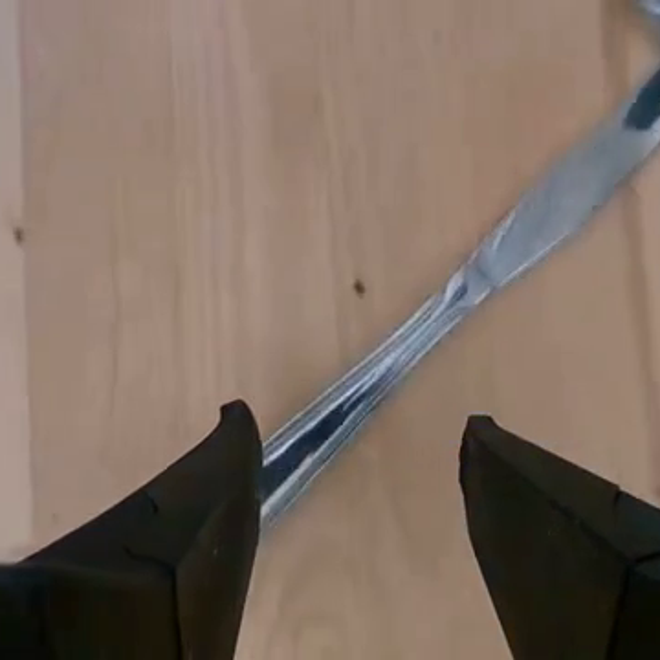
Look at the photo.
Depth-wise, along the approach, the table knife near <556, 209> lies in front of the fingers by 9.4 centimetres.
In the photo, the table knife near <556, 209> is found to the right of the gripper.
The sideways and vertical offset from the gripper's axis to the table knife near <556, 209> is 6.5 centimetres right and 2.9 centimetres up.
